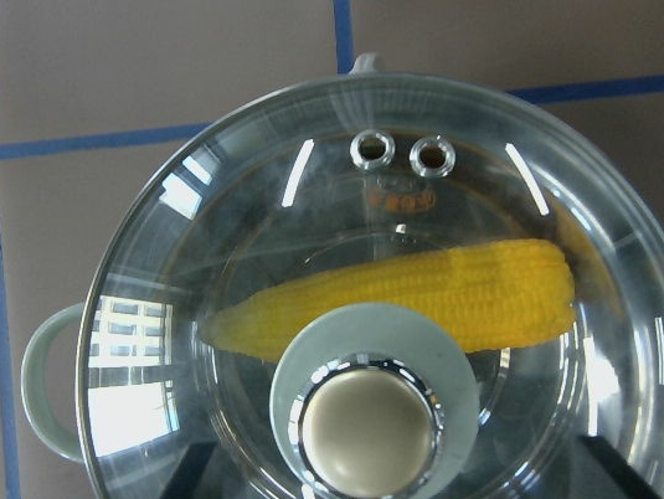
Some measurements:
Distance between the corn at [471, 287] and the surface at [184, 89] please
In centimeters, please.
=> Close to 22.8 centimetres.
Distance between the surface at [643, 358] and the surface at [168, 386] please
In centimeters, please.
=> Close to 20.2 centimetres.
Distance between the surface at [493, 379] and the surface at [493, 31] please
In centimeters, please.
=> Close to 20.5 centimetres.
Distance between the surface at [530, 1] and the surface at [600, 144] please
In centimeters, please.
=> Close to 9.6 centimetres.
